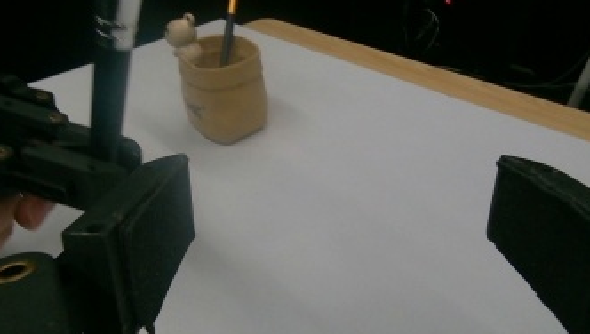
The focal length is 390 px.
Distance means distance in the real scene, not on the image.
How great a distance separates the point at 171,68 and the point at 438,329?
42.2 centimetres

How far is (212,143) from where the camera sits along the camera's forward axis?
0.36m

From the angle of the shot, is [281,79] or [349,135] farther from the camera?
[281,79]

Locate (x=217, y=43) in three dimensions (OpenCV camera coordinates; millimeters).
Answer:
(-71, -114, 357)

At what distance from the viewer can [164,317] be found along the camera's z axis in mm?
224

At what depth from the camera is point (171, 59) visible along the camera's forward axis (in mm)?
511

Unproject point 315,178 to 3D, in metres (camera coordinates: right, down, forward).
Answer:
(0.017, 0.009, 0.313)

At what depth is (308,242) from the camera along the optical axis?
0.26 metres

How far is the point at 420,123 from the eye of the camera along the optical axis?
1.214 ft

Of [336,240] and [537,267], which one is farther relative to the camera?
[336,240]

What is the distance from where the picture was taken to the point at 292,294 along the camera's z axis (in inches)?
9.14

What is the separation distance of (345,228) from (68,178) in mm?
176

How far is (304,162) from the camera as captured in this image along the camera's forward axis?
330mm

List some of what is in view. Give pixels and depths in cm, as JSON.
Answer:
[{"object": "brush", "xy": [112, 63], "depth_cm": 13.1}, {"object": "cup", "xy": [224, 89], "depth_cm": 32.0}]

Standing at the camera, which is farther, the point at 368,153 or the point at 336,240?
the point at 368,153

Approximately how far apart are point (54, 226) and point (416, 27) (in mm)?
1854

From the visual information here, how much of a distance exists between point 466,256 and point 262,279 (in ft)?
0.43

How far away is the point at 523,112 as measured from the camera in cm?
40.6
